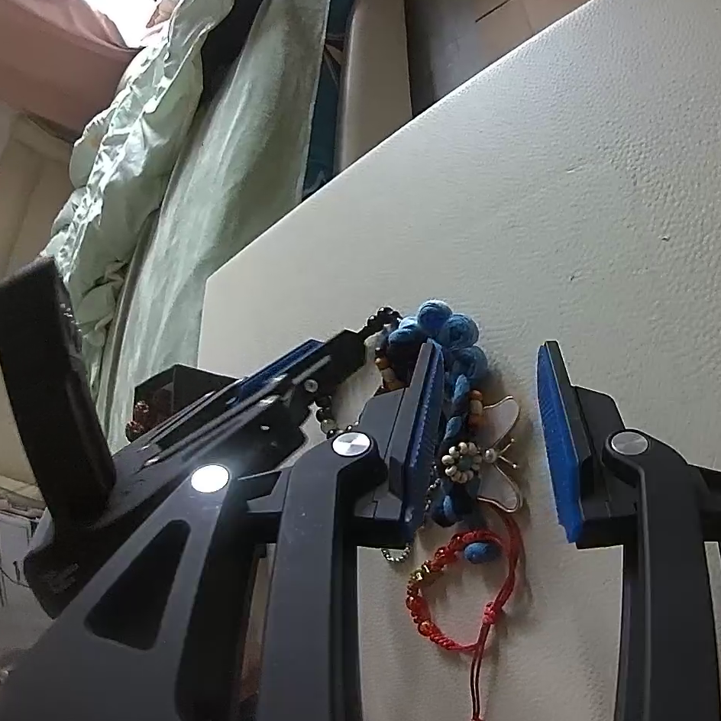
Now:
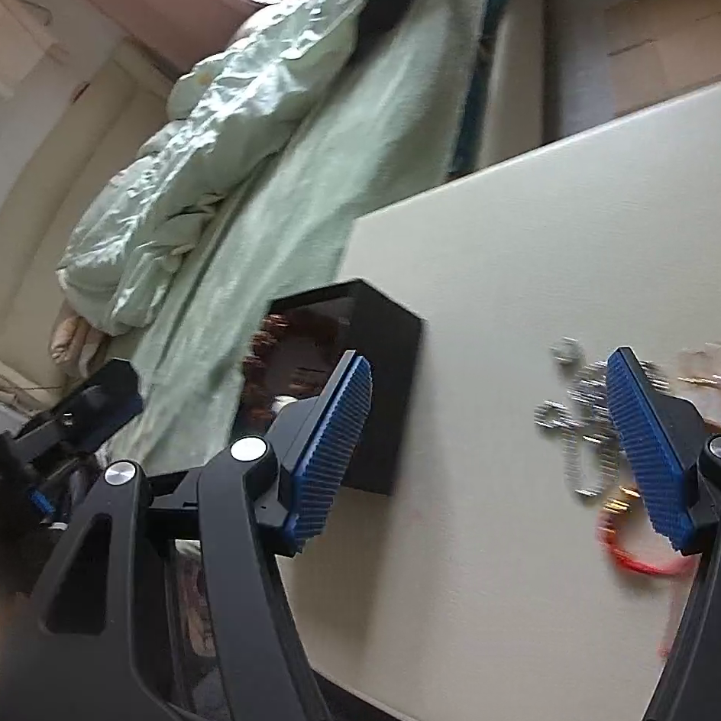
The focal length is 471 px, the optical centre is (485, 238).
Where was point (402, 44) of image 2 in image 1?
[241, 73]
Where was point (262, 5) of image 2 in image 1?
[137, 50]
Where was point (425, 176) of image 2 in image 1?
[277, 210]
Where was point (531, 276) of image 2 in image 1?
[325, 329]
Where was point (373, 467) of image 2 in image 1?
hidden
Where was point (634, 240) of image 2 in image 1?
[404, 280]
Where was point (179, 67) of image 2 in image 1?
[75, 131]
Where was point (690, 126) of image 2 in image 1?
[458, 126]
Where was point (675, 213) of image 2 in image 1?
[441, 241]
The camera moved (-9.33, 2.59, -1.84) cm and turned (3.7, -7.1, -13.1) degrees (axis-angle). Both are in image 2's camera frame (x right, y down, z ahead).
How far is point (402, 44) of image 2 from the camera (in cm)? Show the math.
Same point in image 1: (241, 73)
Lens distortion: too large to triangulate
Estimated depth ≈ 64.9 cm
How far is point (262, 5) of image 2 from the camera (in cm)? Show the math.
Same point in image 1: (137, 50)
Lens distortion: too large to triangulate
Estimated depth ≈ 160.1 cm
